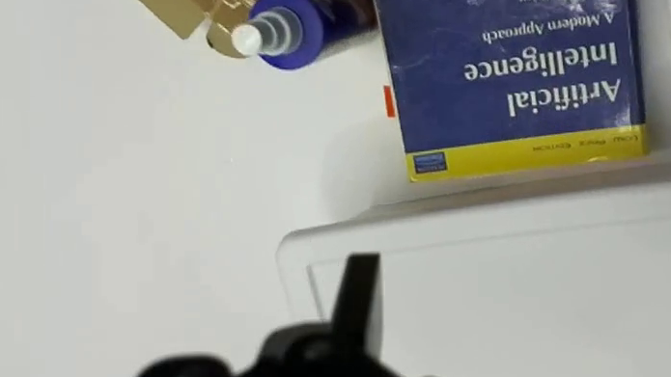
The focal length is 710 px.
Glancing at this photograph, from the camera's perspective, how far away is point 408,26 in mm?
518

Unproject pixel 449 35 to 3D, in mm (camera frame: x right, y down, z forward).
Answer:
(83, -112, 510)

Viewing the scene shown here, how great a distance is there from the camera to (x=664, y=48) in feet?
1.624

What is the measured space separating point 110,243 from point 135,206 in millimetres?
54

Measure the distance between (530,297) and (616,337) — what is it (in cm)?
6.2

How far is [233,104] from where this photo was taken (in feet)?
2.103

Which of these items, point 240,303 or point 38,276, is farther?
point 38,276

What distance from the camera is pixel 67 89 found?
701mm

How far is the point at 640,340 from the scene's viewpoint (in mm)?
439

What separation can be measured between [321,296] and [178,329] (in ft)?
0.926

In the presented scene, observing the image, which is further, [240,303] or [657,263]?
[240,303]

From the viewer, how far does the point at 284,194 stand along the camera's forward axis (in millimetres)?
651

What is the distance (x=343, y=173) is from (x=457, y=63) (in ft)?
0.513

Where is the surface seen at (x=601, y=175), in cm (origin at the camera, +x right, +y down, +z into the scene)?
(18.9, -1.0, 48.5)

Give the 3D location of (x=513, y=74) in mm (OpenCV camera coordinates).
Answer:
(128, -83, 501)

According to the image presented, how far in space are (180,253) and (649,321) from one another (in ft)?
1.473

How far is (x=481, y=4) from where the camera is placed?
1.627 ft

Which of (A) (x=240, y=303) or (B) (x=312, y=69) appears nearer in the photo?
(B) (x=312, y=69)

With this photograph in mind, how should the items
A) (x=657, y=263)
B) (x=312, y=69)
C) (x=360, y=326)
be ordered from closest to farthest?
(x=360, y=326) < (x=657, y=263) < (x=312, y=69)

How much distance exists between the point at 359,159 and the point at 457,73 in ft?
0.435

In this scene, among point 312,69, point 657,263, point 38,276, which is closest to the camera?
point 657,263

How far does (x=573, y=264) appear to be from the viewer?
0.442m

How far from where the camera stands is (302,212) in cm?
64.9
